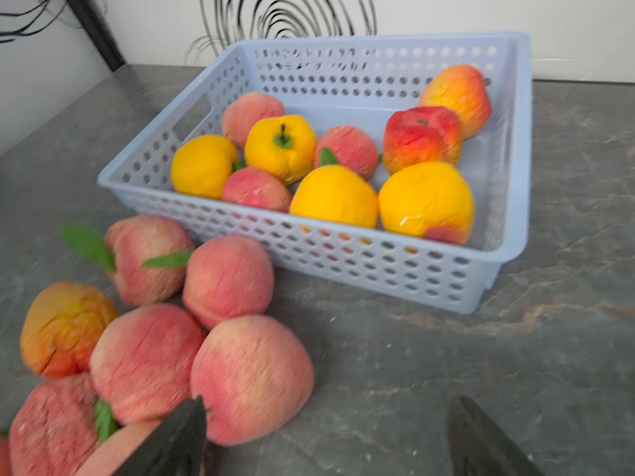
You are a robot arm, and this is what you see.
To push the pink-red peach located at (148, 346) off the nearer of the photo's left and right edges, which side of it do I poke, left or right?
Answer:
right
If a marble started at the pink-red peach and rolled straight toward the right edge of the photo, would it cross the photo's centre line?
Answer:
yes
